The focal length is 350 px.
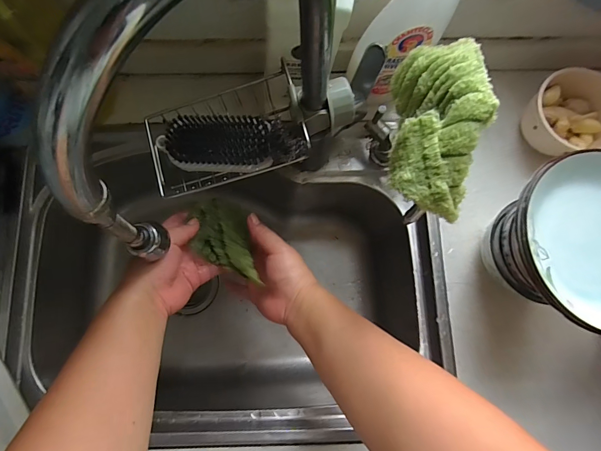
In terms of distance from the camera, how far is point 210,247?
0.41 metres

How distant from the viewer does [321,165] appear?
517 millimetres

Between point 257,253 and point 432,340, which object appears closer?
point 257,253

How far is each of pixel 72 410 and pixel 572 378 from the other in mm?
570

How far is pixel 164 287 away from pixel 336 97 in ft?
0.84

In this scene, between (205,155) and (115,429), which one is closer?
(115,429)

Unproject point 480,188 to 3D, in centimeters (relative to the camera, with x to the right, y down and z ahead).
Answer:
(24.6, -5.1, 51.9)

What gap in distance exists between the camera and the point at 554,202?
0.38m

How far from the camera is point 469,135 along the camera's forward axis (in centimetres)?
23.0

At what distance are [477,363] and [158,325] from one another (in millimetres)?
395

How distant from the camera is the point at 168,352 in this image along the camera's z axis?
581 mm

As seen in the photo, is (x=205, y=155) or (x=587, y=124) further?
(x=587, y=124)

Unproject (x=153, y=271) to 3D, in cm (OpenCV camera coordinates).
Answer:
(-14.7, 4.6, 34.0)

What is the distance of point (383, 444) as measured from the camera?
29.7 cm

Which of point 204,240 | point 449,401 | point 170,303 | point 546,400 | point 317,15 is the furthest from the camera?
point 546,400

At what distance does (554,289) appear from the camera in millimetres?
370

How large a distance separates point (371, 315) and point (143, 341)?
0.41 m

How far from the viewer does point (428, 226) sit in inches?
19.93

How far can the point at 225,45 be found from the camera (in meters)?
0.49

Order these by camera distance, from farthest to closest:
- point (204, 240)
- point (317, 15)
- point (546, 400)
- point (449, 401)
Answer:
point (546, 400), point (204, 240), point (449, 401), point (317, 15)

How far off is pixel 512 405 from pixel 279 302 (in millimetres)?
321

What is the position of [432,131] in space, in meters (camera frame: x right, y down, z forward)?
(0.083, -0.061, 0.238)

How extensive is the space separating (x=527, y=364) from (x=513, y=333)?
40 millimetres
